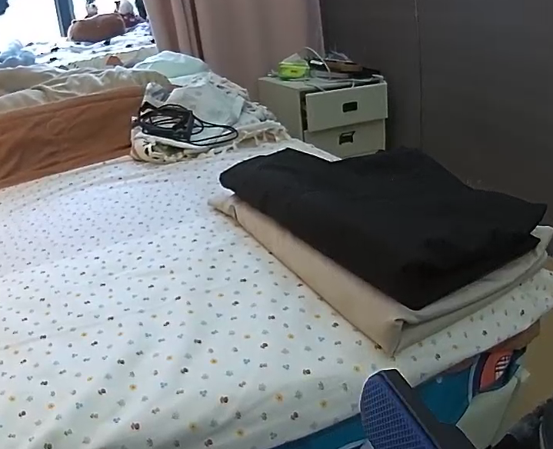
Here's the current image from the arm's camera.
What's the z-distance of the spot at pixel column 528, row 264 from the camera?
Estimated at 55.5 cm.
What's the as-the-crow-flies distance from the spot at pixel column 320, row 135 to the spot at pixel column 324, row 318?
Best guess: 141.7 cm.
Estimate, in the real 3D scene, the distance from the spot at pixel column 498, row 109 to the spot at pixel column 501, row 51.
About 19.5 cm apart.
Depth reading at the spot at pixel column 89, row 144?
117.6 cm, roughly.
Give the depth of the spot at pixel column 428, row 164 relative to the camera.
Approximately 69.3 cm.
